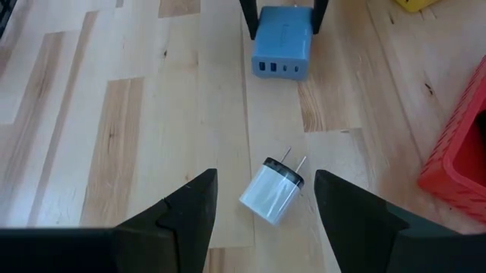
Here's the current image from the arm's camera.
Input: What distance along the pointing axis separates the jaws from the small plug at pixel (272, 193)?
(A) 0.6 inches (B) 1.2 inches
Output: (B)
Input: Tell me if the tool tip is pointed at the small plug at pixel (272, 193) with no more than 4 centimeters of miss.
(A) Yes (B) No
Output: (A)
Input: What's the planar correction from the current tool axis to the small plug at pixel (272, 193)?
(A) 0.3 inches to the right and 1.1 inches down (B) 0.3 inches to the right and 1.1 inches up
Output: (A)
